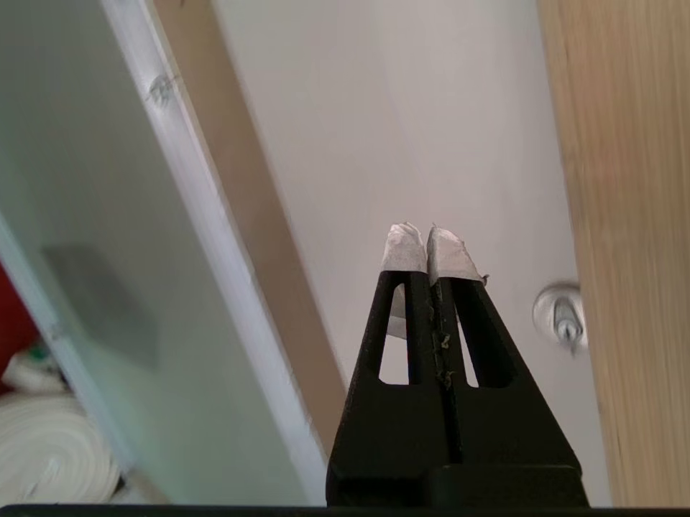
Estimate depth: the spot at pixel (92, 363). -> around 626 mm
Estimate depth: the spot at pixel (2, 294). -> around 728 mm
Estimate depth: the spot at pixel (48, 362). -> around 703 mm
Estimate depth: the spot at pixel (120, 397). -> around 627 mm
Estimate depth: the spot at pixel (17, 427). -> around 639 mm
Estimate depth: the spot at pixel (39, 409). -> around 660 mm
